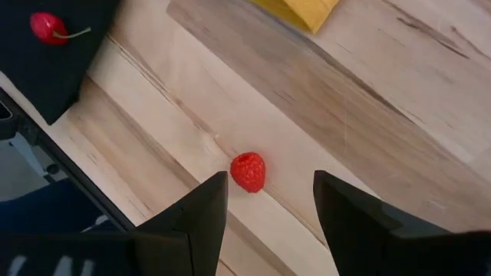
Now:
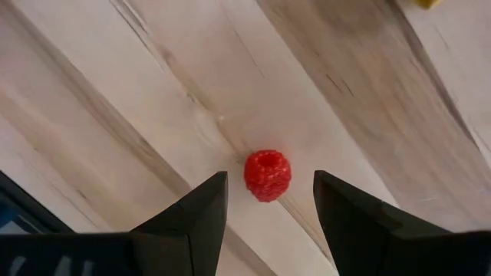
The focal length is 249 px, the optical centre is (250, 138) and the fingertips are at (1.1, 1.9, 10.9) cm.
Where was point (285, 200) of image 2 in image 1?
[271, 191]
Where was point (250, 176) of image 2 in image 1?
[233, 171]
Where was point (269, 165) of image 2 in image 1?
[243, 160]
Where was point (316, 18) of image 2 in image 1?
[256, 57]
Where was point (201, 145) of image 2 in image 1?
[208, 157]
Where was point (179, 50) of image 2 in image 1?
[185, 98]
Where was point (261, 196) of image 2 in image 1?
[247, 187]
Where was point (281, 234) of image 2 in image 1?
[280, 224]
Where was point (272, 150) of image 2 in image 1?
[250, 152]
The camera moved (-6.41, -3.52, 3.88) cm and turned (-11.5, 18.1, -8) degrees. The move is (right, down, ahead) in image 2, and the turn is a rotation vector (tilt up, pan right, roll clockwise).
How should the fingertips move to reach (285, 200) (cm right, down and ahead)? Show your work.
Same point in image 1: (271, 191)
Lens distortion: small
With the camera's turn undone = (271, 191) rotated by (11.5, -18.1, 8) degrees = (187, 138)
Parallax in x = 187 − 285 = -98 px
Pixels from centre = 187 − 250 = -63 px
Depth = (focal length × move right − pixels from centre × move ahead) ÷ parallax = (249 × (-6.41) − (-63) × 3.88) ÷ (-98) = (-1596.09 − (-244.44)) ÷ (-98) = -1351.65 ÷ (-98) = 13.8 cm
Right of the camera = (x − centre x) × depth ÷ focal length = (285 − 250) × 13.8 ÷ 249 = 1.9 cm
Down from the camera = (y − centre y) × depth ÷ focal length = (200 − 138) × 13.8 ÷ 249 = 3.4 cm
Offset = (right, down, depth) − fingertips = (1.9, 3.4, 13.8) − (1.1, 1.9, 10.9) = (0.8, 1.5, 2.9) cm
Is that point where the fingertips would close? no
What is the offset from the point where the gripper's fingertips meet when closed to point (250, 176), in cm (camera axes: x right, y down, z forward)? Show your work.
Same point in image 1: (233, 171)
Lens distortion: small
With the camera's turn undone = (233, 171) rotated by (11.5, -18.1, 8) degrees = (148, 112)
Parallax in x = 148 − 250 = -102 px
Pixels from centre = 148 − 250 = -102 px
Depth = (focal length × move right − pixels from centre × move ahead) ÷ parallax = (249 × (-6.41) − (-102) × 3.88) ÷ (-102) = (-1596.09 − (-395.76)) ÷ (-102) = -1200.33 ÷ (-102) = 11.8 cm
Right of the camera = (x − centre x) × depth ÷ focal length = (250 − 250) × 11.8 ÷ 249 = 0.0 cm
Down from the camera = (y − centre y) × depth ÷ focal length = (176 − 138) × 11.8 ÷ 249 = 1.8 cm
Offset = (right, down, depth) − fingertips = (0.0, 1.8, 11.8) − (1.1, 1.9, 10.9) = (-1.1, -0.1, 0.9) cm
Is that point where the fingertips would close? maybe
